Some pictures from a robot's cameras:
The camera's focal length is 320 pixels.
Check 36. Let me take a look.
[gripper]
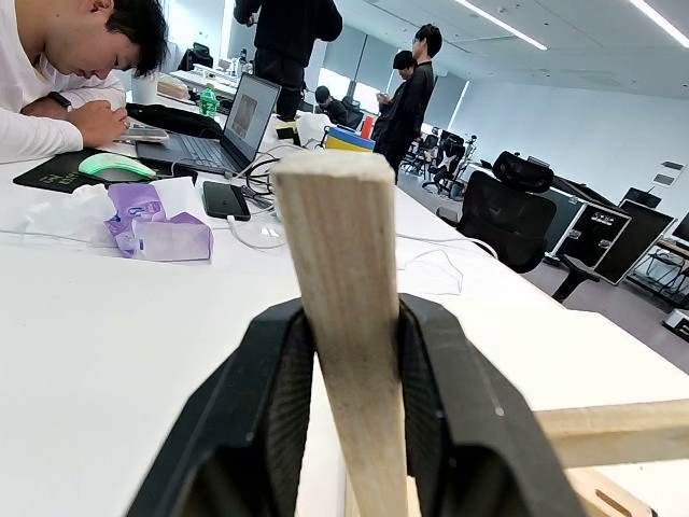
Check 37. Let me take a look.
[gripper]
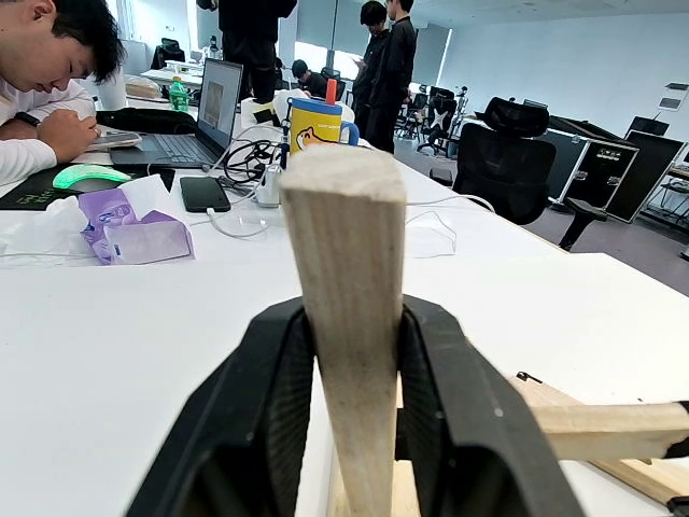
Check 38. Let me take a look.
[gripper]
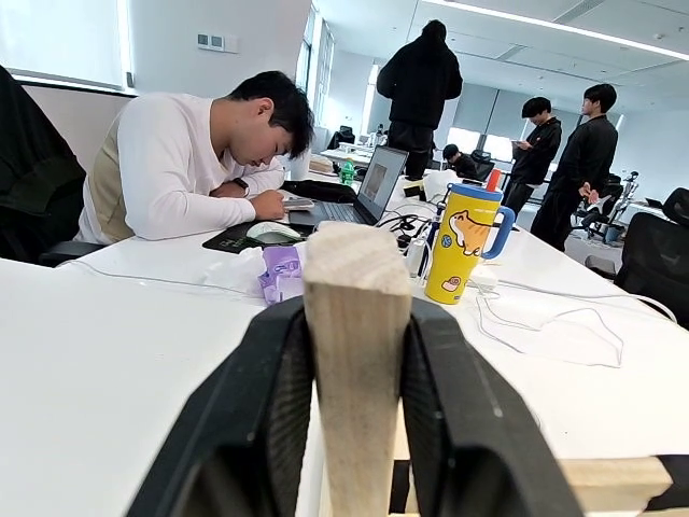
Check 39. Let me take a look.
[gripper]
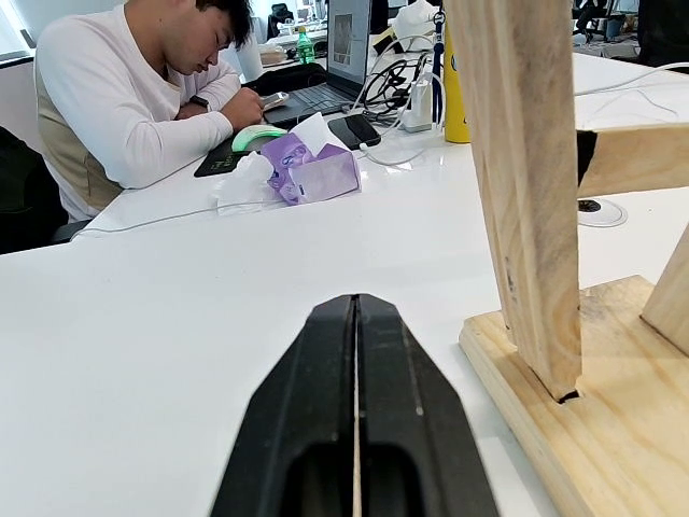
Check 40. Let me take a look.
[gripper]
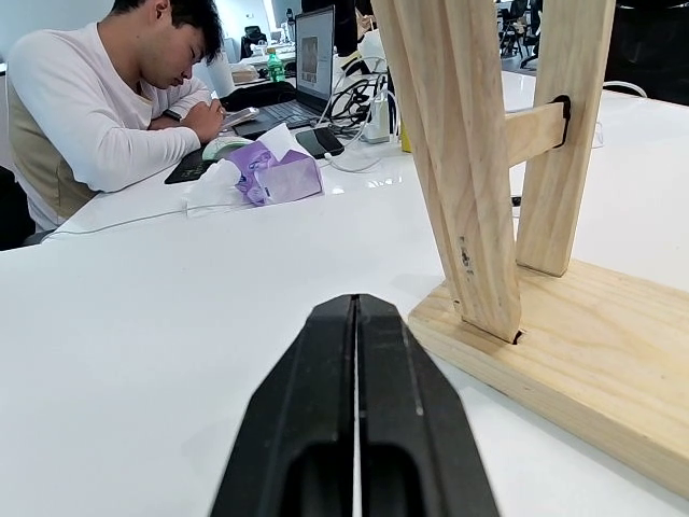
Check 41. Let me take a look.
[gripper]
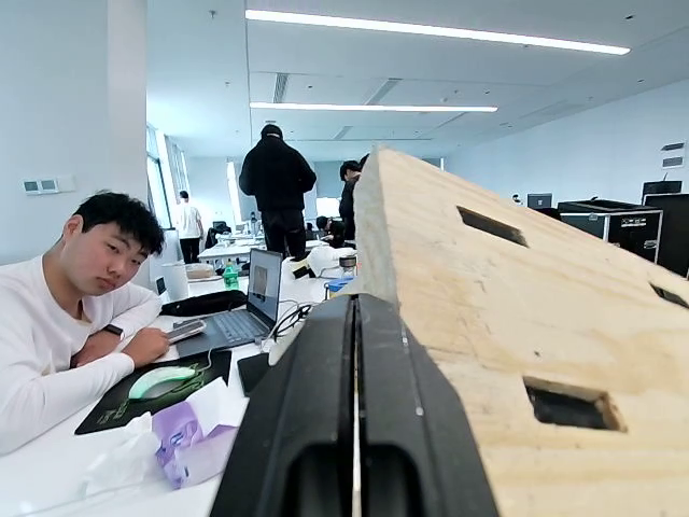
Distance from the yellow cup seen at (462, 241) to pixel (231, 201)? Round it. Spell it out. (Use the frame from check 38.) Fifty-six centimetres.
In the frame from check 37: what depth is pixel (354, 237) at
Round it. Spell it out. Seven centimetres.
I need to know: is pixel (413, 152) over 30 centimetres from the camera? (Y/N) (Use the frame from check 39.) Y.
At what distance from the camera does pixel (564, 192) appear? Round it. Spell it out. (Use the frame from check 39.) Eleven centimetres.
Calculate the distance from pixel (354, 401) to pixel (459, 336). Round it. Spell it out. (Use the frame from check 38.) Three centimetres.
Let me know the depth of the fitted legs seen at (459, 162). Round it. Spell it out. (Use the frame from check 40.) Fourteen centimetres.
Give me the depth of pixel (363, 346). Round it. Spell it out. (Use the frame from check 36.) Eight centimetres.
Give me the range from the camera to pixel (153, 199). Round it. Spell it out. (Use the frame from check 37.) Forty-seven centimetres.
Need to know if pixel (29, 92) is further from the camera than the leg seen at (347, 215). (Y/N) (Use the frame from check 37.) Y.
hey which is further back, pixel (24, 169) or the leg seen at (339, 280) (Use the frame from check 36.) Pixel (24, 169).
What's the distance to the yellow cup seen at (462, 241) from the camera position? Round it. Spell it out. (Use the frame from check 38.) Fifty-seven centimetres.
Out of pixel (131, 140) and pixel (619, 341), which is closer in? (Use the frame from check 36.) Pixel (619, 341).
